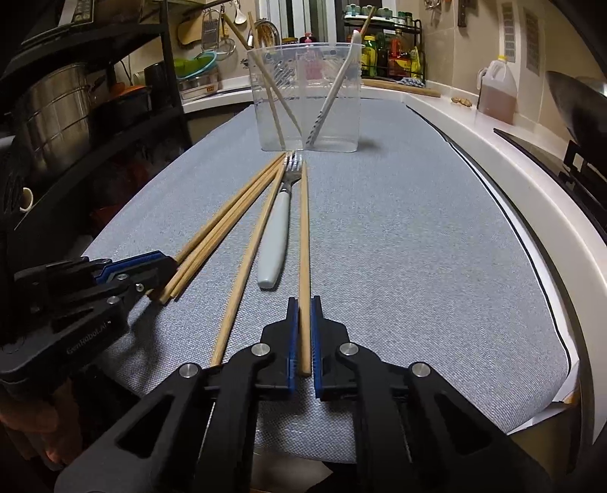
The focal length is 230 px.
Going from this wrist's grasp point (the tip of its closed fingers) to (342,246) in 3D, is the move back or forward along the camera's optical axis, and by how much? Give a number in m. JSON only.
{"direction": "forward", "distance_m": 0.038}

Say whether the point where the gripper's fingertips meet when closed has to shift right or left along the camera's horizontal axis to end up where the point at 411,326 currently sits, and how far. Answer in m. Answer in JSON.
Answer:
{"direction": "right", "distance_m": 0.060}

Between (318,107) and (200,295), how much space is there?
268 mm

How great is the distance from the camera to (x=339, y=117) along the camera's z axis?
0.899ft

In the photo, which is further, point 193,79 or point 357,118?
point 193,79

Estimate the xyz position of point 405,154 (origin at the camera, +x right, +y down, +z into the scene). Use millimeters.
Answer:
(143, -131, 286)

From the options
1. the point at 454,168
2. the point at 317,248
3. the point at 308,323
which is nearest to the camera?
the point at 308,323

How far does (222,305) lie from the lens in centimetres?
13.5

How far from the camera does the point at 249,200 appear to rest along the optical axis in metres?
0.21

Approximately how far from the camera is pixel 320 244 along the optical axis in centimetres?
16.9

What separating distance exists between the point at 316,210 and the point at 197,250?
105mm

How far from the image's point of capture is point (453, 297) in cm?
12.6

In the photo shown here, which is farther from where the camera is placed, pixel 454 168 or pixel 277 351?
pixel 454 168

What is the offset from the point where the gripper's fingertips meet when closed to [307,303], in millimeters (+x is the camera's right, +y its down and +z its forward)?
(1, -5, 2)

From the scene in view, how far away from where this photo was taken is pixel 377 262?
0.504 feet

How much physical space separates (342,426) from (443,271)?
120mm

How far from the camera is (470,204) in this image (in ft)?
0.65

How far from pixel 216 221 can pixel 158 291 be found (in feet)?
0.27

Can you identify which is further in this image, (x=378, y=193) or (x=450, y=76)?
(x=450, y=76)

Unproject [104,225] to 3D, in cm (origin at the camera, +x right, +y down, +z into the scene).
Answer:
(-59.2, -6.7, 49.9)

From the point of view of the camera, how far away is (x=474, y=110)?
525 mm

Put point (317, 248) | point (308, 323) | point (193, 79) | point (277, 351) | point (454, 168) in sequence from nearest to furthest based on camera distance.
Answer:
point (277, 351) < point (308, 323) < point (317, 248) < point (454, 168) < point (193, 79)

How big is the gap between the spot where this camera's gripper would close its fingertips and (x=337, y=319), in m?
0.02

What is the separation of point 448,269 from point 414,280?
3.2 cm

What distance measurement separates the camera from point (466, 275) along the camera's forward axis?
0.14 meters

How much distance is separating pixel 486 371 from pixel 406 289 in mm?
75

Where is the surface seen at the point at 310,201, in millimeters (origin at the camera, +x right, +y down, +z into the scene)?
(7, -43, 211)
